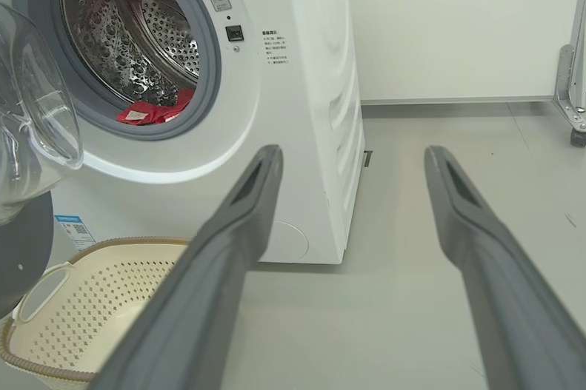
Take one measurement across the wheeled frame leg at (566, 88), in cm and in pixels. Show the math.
Real size: about 23.4 cm
Edges: (560, 56), (579, 146)
Size in the image = sqrt((579 - 560)^2 + (146 - 56)^2) = 92 px
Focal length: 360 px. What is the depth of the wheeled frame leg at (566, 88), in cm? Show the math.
Depth = focal length * real size / size in the image = 360 * 23.4 / 92 = 91.6 cm
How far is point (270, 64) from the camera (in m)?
0.47
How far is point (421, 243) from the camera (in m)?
0.69
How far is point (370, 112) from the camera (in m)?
1.24
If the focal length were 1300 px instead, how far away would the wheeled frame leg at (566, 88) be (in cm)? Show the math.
Depth = focal length * real size / size in the image = 1300 * 23.4 / 92 = 330.7 cm
